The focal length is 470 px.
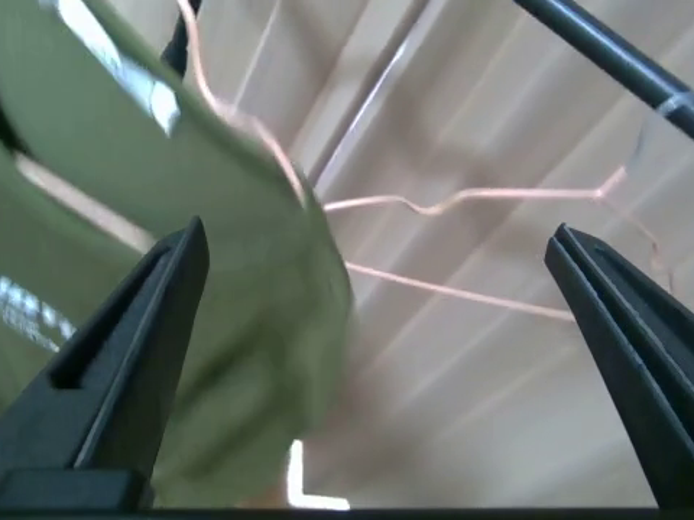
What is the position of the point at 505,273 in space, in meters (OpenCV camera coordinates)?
(0.226, 0.020, 0.669)

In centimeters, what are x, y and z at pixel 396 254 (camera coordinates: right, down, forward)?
(8.1, -0.7, 75.3)

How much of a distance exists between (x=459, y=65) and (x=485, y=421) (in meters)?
0.561

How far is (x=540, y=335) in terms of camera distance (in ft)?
2.234

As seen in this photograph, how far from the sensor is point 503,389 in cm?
74.9

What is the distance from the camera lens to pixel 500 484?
82.7cm

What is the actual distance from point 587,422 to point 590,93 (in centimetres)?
46.8

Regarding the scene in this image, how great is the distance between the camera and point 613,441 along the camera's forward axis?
686 mm

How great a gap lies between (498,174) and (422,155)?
0.106 m

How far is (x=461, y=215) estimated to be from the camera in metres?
0.669

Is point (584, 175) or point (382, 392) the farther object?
point (382, 392)

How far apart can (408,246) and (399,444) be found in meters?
0.427

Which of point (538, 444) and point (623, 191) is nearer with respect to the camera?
point (623, 191)

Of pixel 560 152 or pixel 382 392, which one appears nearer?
pixel 560 152

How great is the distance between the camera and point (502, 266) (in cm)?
66.8

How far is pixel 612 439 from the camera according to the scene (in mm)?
687

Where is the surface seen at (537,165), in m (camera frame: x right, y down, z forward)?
(0.238, -0.117, 0.587)

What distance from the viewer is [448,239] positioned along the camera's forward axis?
0.694 meters

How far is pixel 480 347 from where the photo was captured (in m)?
0.740

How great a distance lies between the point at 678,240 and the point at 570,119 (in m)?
0.188

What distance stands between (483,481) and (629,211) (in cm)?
55.0
